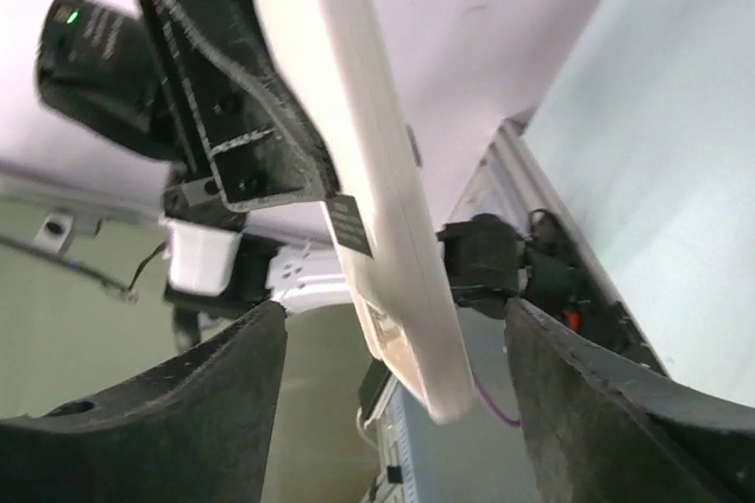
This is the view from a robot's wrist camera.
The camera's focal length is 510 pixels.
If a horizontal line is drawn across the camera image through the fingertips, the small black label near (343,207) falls above it.
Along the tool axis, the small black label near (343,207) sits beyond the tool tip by 21 mm.
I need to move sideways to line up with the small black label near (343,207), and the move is 15 mm left.
